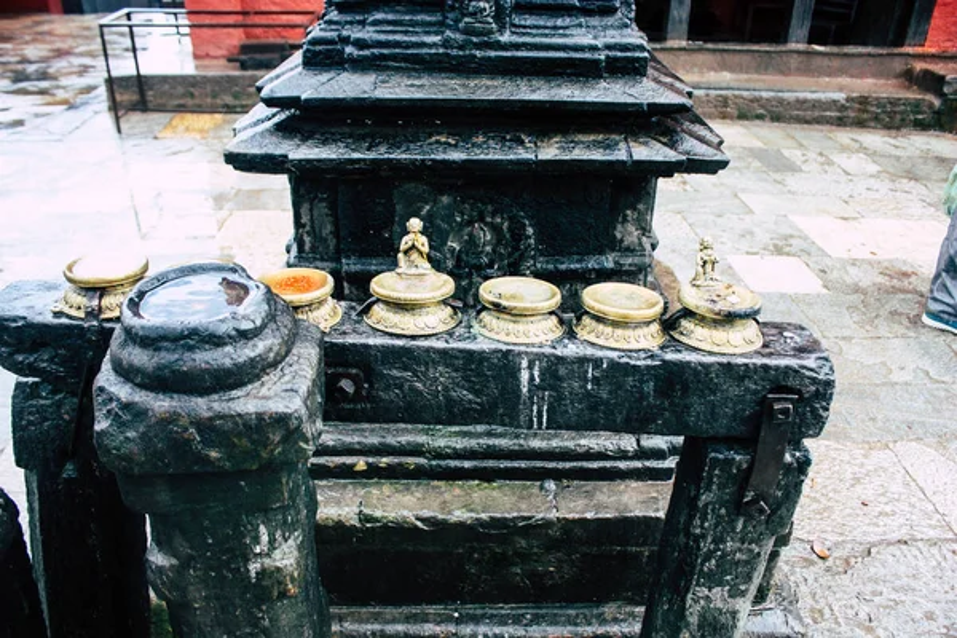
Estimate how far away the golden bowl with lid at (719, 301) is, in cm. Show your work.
Edges: (708, 238), (708, 352)
Real span: about 24.1 cm
Apparent span = 352 - 238 = 114 px
Focal length: about 770 px
Distance from the camera = focal length * real span / apparent span = 770 * 24.1 / 114 = 162.8 cm
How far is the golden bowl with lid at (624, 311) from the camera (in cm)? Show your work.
Edges: (574, 329), (663, 330)
Real span: about 19.1 cm
Apparent span = sqrt((663 - 574)^2 + (330 - 329)^2) = 89 px
Distance from the camera = focal length * real span / apparent span = 770 * 19.1 / 89 = 165.2 cm
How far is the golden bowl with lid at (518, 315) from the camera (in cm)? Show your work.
Edges: (473, 325), (562, 325)
Real span: about 19.2 cm
Apparent span = 562 - 473 = 89 px
Distance from the camera = focal length * real span / apparent span = 770 * 19.2 / 89 = 166.1 cm
